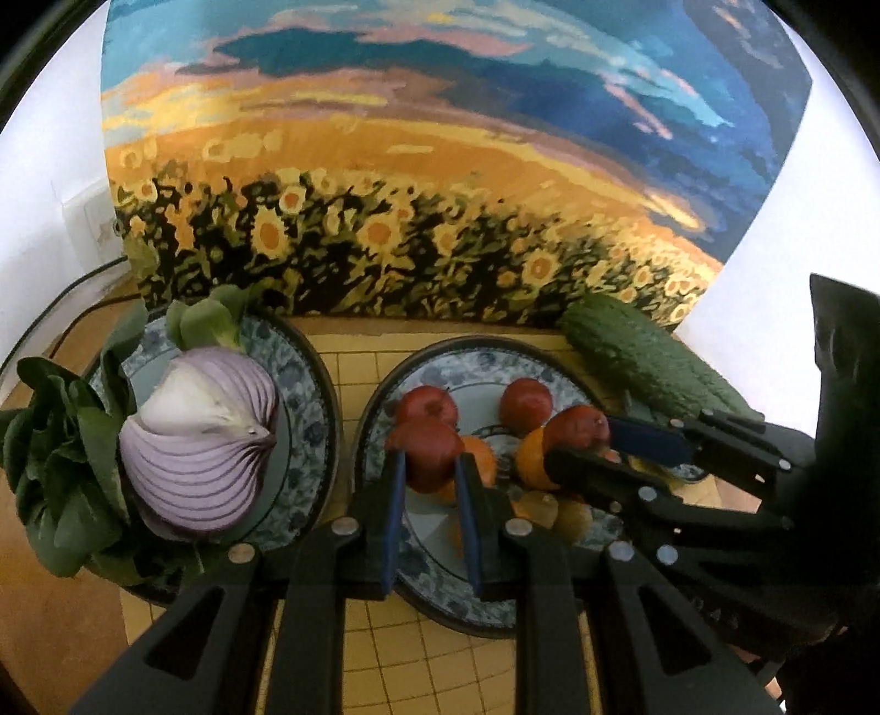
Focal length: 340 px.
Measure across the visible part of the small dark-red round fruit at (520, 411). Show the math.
Actual span ~ 3.2 cm
Edges: (509, 428), (541, 383)
Span in pixels = sqrt((541 - 509)**2 + (428 - 383)**2) = 55 px
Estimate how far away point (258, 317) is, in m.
0.181
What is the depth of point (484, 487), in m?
0.097
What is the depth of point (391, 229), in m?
0.175
